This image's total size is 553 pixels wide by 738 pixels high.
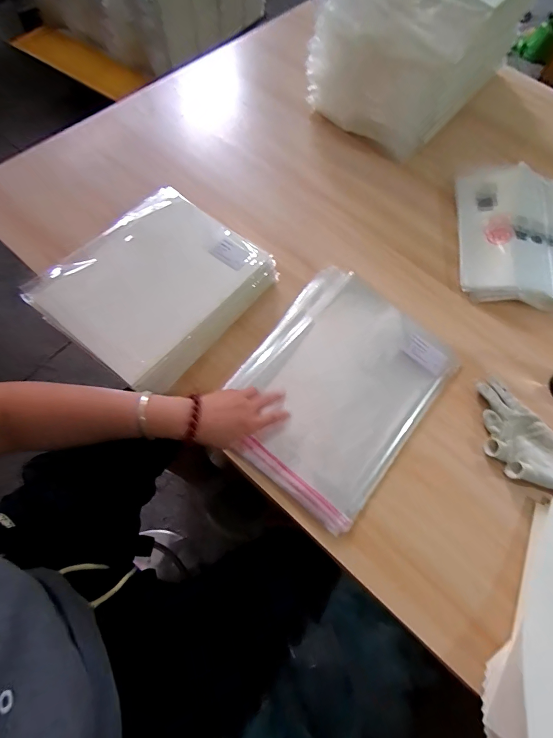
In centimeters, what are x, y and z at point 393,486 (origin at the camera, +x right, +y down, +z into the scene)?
(16.7, 16.8, 50.4)

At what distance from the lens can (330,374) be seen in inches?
21.59

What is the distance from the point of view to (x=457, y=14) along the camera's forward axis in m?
0.563

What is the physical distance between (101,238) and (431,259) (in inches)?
22.95

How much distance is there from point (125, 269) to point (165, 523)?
93.0cm

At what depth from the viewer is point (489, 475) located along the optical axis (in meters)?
0.516

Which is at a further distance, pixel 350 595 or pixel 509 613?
pixel 350 595

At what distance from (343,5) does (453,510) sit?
862mm

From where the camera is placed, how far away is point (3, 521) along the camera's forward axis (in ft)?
1.535

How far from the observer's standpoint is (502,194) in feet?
2.284

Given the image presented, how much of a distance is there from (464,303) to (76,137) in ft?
2.927

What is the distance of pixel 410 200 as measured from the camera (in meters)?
0.744

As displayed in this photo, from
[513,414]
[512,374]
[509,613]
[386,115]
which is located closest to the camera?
[509,613]

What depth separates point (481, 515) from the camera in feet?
1.626

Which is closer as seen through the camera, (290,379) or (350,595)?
(290,379)

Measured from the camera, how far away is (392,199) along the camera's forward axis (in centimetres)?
74.1

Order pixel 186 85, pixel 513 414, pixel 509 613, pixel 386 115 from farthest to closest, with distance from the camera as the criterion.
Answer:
pixel 186 85, pixel 386 115, pixel 513 414, pixel 509 613

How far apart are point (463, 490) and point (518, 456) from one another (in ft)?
0.328

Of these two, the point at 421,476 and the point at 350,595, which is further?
the point at 350,595

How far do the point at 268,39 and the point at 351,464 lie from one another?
3.694 ft

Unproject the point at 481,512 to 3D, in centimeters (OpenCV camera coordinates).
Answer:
(28.9, 20.2, 49.8)

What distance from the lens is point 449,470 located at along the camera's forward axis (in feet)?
1.705

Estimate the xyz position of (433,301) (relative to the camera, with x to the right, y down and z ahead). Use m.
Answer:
(0.289, -0.124, 0.651)
